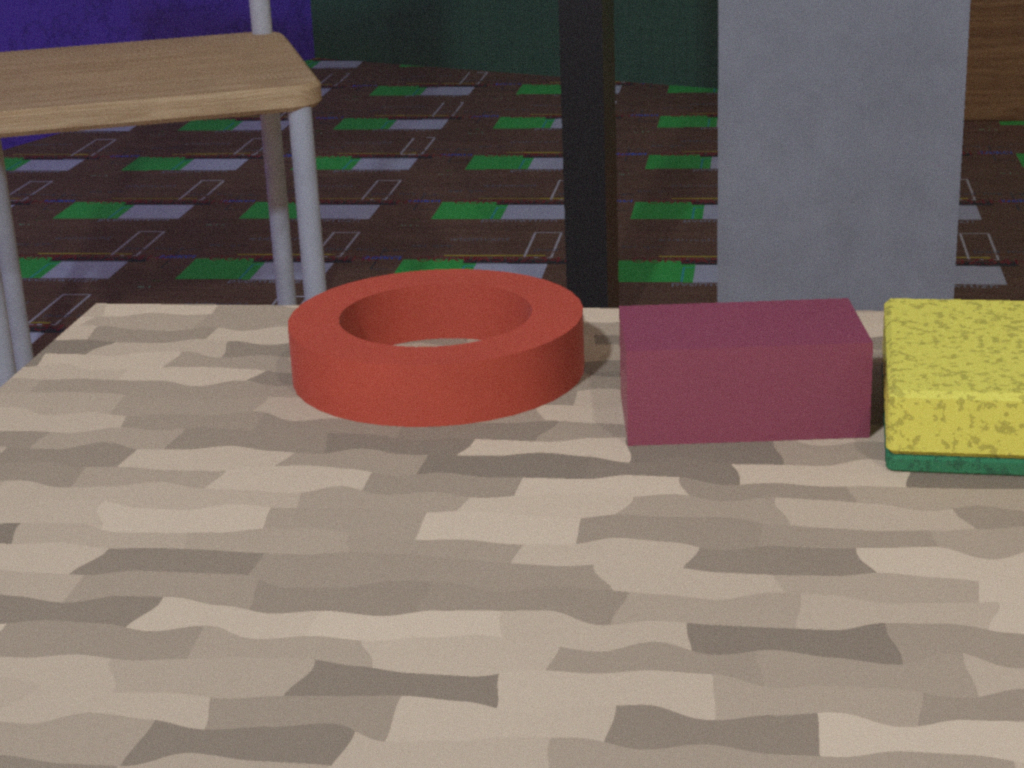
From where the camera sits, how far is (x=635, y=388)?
23.51 inches

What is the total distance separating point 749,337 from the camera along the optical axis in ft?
1.969

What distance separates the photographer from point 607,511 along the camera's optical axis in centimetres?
55.6

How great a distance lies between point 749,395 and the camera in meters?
0.598

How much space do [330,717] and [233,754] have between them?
0.028m

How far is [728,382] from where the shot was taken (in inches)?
23.47

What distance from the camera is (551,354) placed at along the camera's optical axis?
25.22 inches

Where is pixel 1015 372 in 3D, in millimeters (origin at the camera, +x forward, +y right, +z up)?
(577, 169, 4)

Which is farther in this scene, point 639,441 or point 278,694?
point 639,441

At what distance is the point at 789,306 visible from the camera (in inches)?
24.78

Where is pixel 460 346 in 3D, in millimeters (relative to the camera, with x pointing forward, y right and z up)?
(637, -19, 14)

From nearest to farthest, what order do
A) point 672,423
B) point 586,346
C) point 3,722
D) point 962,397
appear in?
point 3,722, point 962,397, point 672,423, point 586,346

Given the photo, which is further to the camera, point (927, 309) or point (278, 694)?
point (927, 309)

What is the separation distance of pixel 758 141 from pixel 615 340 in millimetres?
1176

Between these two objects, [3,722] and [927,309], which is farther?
[927,309]

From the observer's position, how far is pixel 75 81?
82.39 inches

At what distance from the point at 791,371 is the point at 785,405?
0.042 ft

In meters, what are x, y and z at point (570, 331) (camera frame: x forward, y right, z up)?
(0.650, 0.022, 0.020)

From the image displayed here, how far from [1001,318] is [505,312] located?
0.196 metres

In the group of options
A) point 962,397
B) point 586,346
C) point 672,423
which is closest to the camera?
point 962,397

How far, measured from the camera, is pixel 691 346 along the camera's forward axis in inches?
23.39

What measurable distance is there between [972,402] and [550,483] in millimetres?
141

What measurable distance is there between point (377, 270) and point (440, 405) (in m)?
2.262
